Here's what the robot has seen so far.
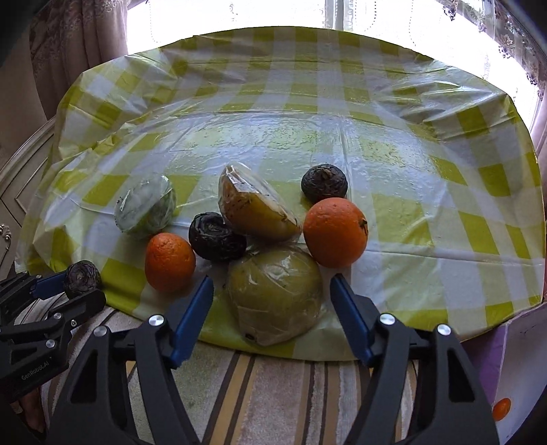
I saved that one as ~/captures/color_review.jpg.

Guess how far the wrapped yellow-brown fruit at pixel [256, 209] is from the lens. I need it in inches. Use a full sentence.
The camera is separated from the wrapped yellow-brown fruit at pixel [256, 209] by 4.3 in.

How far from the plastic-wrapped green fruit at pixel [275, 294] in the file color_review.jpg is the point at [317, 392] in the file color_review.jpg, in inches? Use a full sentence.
A string stretched from the point at [317, 392] in the file color_review.jpg to the plastic-wrapped green fruit at pixel [275, 294] in the file color_review.jpg would measure 2.5 in.

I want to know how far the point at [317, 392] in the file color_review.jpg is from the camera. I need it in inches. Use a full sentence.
From where the picture was taken, the point at [317, 392] in the file color_review.jpg is about 3.4 in away.

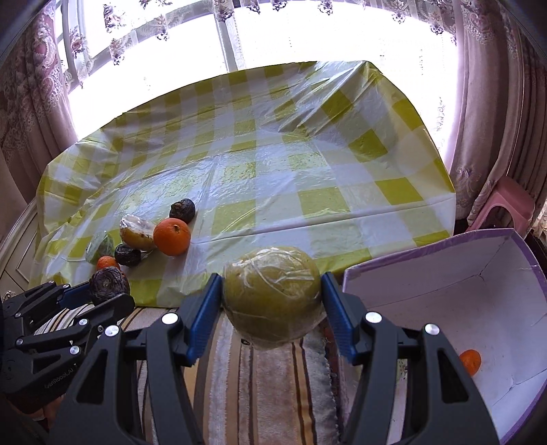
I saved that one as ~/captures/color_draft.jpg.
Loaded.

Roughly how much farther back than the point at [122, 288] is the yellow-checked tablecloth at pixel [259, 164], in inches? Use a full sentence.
From the camera, the yellow-checked tablecloth at pixel [259, 164] is more distant than the point at [122, 288] by 8.8 in.

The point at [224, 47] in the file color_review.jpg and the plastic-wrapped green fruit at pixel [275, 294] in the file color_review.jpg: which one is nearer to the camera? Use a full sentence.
Checking the point at [224, 47] in the file color_review.jpg against the plastic-wrapped green fruit at pixel [275, 294] in the file color_review.jpg, the one with less depth is the plastic-wrapped green fruit at pixel [275, 294] in the file color_review.jpg.

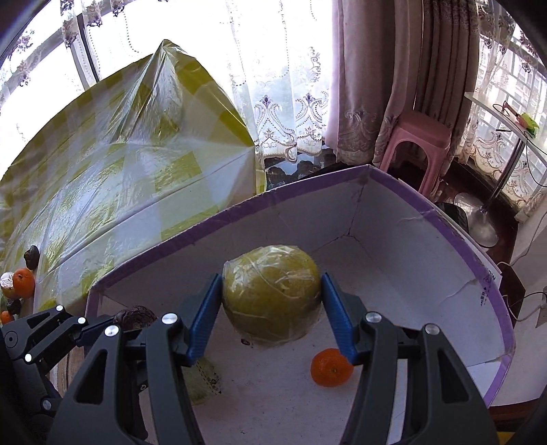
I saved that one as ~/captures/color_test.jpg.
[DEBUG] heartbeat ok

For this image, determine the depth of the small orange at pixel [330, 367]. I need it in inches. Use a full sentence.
Along the camera's viewing axis, the small orange at pixel [330, 367] is 6.0 in out.

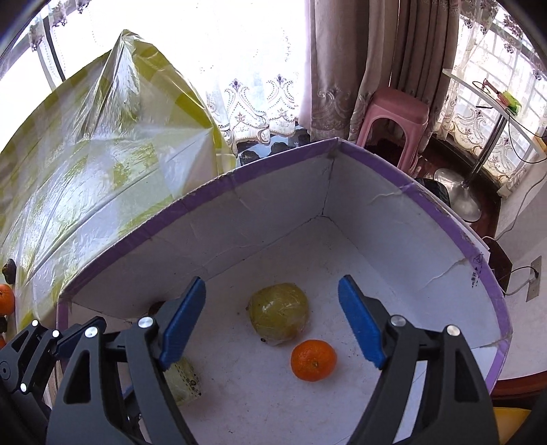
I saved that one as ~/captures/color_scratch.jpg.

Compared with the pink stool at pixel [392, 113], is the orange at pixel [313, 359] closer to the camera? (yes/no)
yes

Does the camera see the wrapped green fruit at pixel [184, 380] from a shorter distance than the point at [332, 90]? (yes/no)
yes

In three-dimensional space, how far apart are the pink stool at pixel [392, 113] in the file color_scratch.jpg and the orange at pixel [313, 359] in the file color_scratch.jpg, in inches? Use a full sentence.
A straight line from the pink stool at pixel [392, 113] in the file color_scratch.jpg to the orange at pixel [313, 359] in the file color_scratch.jpg would be 36.7 in long.

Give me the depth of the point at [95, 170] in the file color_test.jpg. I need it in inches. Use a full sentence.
The depth of the point at [95, 170] in the file color_test.jpg is 10.9 in.

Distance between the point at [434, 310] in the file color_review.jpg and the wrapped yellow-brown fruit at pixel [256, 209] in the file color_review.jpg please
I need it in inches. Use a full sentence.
As the crow flies, the point at [434, 310] in the file color_review.jpg to the wrapped yellow-brown fruit at pixel [256, 209] in the file color_review.jpg is 5.6 in.

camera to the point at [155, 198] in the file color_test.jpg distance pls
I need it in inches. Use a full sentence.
The distance from the camera to the point at [155, 198] in the file color_test.jpg is 7.7 in.

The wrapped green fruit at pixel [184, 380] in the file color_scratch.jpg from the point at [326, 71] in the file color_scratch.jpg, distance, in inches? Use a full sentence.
The estimated distance from the point at [326, 71] in the file color_scratch.jpg to the wrapped green fruit at pixel [184, 380] in the file color_scratch.jpg is 39.5 in.

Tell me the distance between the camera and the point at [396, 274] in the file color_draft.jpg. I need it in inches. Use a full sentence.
Along the camera's viewing axis, the point at [396, 274] in the file color_draft.jpg is 7.8 in out.

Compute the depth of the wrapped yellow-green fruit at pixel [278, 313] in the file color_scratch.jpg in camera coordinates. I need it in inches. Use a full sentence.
The range from the camera to the wrapped yellow-green fruit at pixel [278, 313] in the file color_scratch.jpg is 7.0 in.

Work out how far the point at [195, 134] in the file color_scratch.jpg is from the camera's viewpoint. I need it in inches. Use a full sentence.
Judging by eye, the point at [195, 134] in the file color_scratch.jpg is 7.3 in from the camera.

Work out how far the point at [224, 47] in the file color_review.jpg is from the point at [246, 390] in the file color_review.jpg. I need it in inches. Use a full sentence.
The distance of the point at [224, 47] in the file color_review.jpg from the point at [246, 390] in the file color_review.jpg is about 26.2 in.

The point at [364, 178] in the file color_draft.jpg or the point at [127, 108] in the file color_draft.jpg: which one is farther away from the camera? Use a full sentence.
Comparing the point at [127, 108] in the file color_draft.jpg and the point at [364, 178] in the file color_draft.jpg, the more distant object is the point at [127, 108] in the file color_draft.jpg.

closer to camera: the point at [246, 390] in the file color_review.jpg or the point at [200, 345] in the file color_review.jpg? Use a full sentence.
Measured from the camera, the closer of the point at [246, 390] in the file color_review.jpg and the point at [200, 345] in the file color_review.jpg is the point at [246, 390] in the file color_review.jpg.

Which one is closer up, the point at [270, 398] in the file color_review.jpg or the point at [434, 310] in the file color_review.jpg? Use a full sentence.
For the point at [270, 398] in the file color_review.jpg versus the point at [434, 310] in the file color_review.jpg, closer to the camera is the point at [270, 398] in the file color_review.jpg.

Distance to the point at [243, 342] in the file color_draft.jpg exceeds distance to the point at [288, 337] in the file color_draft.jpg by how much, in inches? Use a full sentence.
The depth offset of the point at [243, 342] in the file color_draft.jpg relative to the point at [288, 337] in the file color_draft.jpg is 2.3 in.

